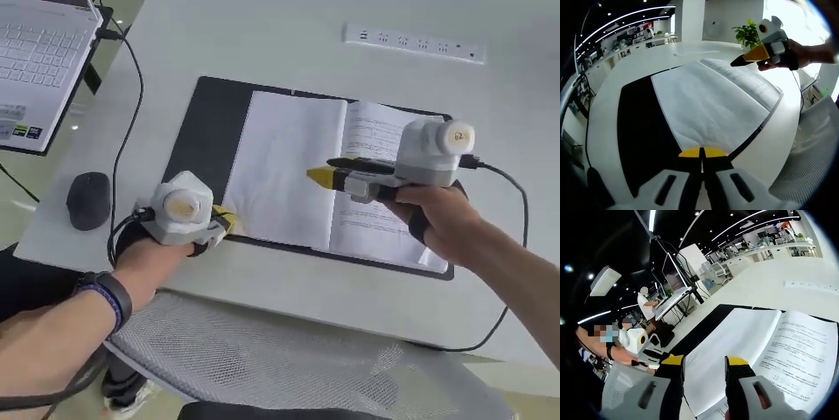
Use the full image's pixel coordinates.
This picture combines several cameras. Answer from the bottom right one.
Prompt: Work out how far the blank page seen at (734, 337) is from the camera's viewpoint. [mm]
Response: 219 millimeters.

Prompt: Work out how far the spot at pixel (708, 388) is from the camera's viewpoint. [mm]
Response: 141 millimeters.

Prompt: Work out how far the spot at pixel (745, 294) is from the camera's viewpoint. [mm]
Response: 362 millimeters.

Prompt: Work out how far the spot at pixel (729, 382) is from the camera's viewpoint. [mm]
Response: 71 millimeters.

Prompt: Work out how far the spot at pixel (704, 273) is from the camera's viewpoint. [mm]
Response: 3836 millimeters.

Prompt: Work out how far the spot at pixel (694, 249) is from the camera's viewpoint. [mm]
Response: 3753 millimeters.

